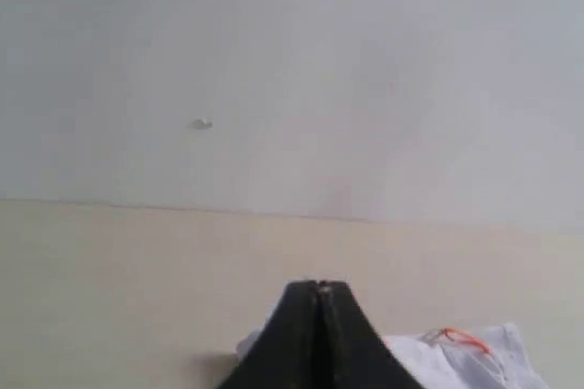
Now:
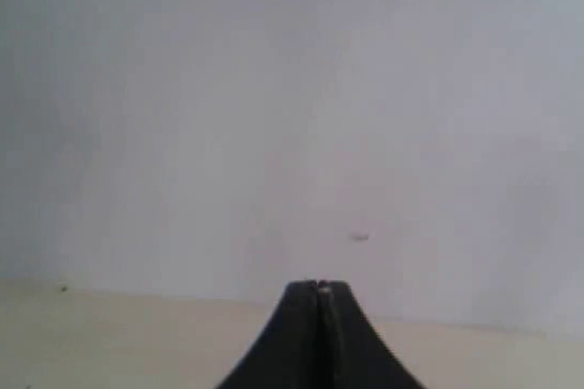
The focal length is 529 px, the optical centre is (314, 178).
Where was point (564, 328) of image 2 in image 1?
[396, 218]
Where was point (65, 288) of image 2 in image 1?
out of view
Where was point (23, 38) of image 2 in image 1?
out of view
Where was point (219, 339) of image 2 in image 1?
[34, 245]
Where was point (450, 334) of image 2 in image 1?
[293, 228]
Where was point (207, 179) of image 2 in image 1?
[7, 57]
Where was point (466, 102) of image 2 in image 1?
out of view
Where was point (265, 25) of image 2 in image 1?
out of view
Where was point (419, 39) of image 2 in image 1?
out of view
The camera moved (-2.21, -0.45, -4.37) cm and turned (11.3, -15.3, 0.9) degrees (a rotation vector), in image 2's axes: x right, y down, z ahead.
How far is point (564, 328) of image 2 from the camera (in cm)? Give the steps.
Match in image 1: (396, 218)
Lens distortion: small
Without the rotation = (396, 218) rotated by (-11.3, 15.3, -0.9) degrees = (559, 332)
Parallax in x = 559 − 564 = -5 px, too small to triangulate
Estimated depth ≈ 78.8 cm
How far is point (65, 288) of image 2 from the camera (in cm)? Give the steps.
Match in image 1: out of view, so can't triangulate
Estimated depth ≈ 70.9 cm
